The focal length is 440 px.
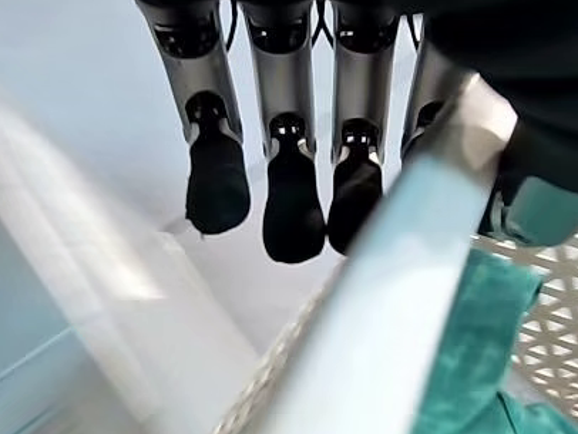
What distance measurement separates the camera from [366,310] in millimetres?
70

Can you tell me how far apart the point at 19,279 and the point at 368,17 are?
0.18 metres

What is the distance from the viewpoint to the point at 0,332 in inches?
7.73

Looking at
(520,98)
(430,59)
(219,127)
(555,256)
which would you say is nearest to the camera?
(520,98)

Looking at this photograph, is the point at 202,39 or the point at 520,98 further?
the point at 202,39

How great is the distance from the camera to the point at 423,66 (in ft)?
0.32

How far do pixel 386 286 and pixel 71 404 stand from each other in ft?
0.56

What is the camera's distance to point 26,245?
20.9 cm

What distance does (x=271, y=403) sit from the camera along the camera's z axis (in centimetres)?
6.7

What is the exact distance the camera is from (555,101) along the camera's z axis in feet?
0.20

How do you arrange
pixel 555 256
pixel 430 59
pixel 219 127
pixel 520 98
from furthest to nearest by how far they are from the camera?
pixel 555 256 > pixel 219 127 > pixel 430 59 > pixel 520 98

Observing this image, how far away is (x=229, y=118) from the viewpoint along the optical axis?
131 mm

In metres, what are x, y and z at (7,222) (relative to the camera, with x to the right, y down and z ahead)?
(-0.123, 0.003, 0.210)

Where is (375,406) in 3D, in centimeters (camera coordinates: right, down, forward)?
(1.3, 2.8, 6.6)

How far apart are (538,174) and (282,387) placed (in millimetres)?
61

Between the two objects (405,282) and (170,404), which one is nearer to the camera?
(405,282)

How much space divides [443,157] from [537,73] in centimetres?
2.7

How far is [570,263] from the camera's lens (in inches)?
6.87

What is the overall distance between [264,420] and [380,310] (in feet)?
0.08

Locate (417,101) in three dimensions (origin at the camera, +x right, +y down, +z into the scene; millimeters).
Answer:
(31, -27, 104)

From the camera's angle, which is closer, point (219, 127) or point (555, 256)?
point (219, 127)

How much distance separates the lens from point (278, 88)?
0.456ft

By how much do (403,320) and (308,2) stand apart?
0.09 m
